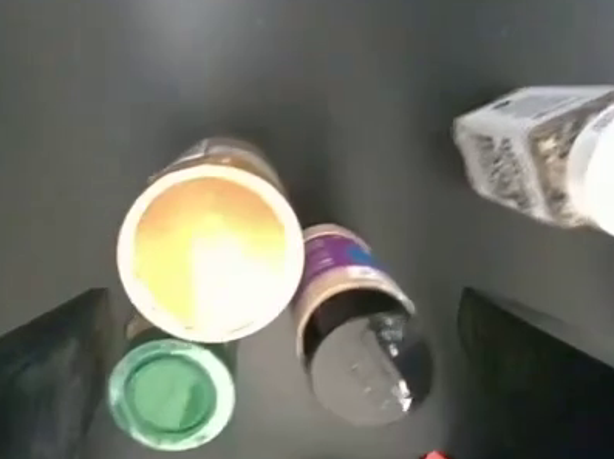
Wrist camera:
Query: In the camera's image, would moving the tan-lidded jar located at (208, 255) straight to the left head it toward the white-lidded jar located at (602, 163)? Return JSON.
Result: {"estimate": "no"}
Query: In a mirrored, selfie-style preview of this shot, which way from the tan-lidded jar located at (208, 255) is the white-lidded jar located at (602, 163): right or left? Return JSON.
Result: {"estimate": "left"}
